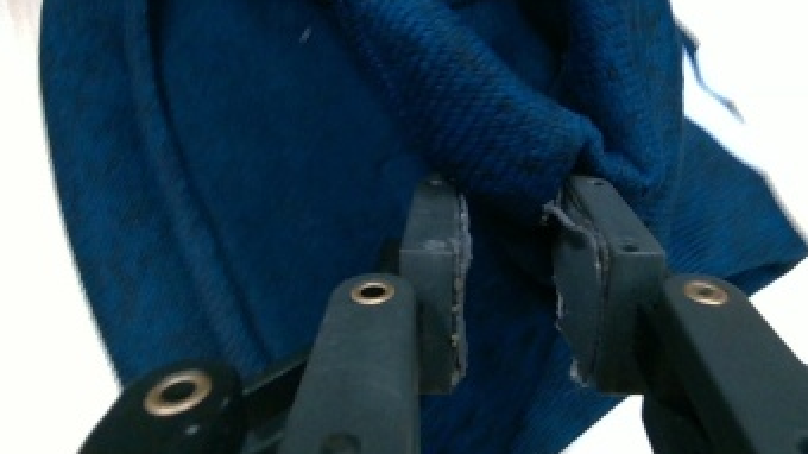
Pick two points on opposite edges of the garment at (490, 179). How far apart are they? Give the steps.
Actual size ≈ 21.4 cm
Edges: (58, 179), (764, 179)
Apparent size = 764 − 58 = 706 px
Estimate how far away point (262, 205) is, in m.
0.156
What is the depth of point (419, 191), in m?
0.102
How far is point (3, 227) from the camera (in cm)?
14.8
